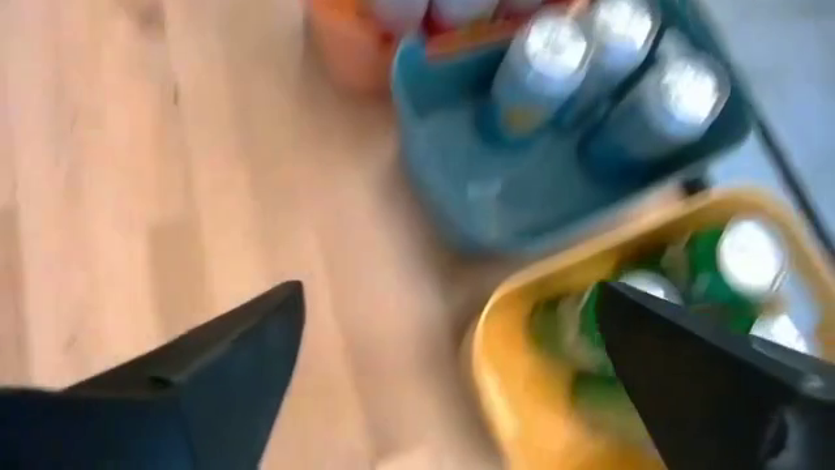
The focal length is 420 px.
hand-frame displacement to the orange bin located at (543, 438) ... 10 centimetres to the right, then 23 centimetres down, then 18 centimetres forward
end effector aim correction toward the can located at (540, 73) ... 8 centimetres to the right, then 6 centimetres up
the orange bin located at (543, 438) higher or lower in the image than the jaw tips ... lower
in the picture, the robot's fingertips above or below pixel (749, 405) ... above
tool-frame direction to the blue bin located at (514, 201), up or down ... down
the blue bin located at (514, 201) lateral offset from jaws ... 9 centimetres to the right
